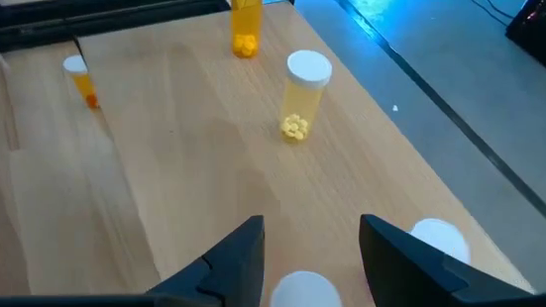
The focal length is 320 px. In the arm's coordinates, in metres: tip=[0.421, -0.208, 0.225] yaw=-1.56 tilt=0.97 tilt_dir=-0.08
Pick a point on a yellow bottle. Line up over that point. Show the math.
Yellow bottle: pixel (242, 15)
Going straight down, the gripper lands at: (288, 291)
Error right in the picture: about -0.040 m
Error up in the picture: about 0.188 m
Picture right, in the arm's axes = (cos(yaw), sin(yaw)) = (cos(-1.56), sin(-1.56)) = (0.011, -1.000)
Picture up, in the arm's axes = (-sin(yaw), cos(yaw)) = (1.000, 0.011)
Move = error right * picture right + error up * picture up = -0.040 * (0.011, -1.000) + 0.188 * (1.000, 0.011) = (0.188, 0.042) m
Target = tip + move = (0.421, -0.208) + (0.188, 0.042) = (0.609, -0.166) m
Distance to move = sqrt(0.188^2 + 0.042^2) = 0.193 m
Lined up before the move (within 0.02 m)? 0.193 >= 0.02, so no
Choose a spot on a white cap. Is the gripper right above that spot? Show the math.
White cap: pixel (310, 68)
Going straight down, the gripper lands at: (288, 291)
Error right in the picture: about 0.005 m
Error up in the picture: about 0.107 m
Picture right, in the arm's axes = (cos(yaw), sin(yaw)) = (cos(-1.56), sin(-1.56)) = (0.011, -1.000)
Picture up, in the arm's axes = (-sin(yaw), cos(yaw)) = (1.000, 0.011)
Move = error right * picture right + error up * picture up = 0.005 * (0.011, -1.000) + 0.107 * (1.000, 0.011) = (0.107, -0.004) m
Target = tip + move = (0.421, -0.208) + (0.107, -0.004) = (0.528, -0.212) m
Distance to move = sqrt(0.107^2 + (-0.004)^2) = 0.107 m
Lined up (within 0.02 m)? 0.107 >= 0.02, so no
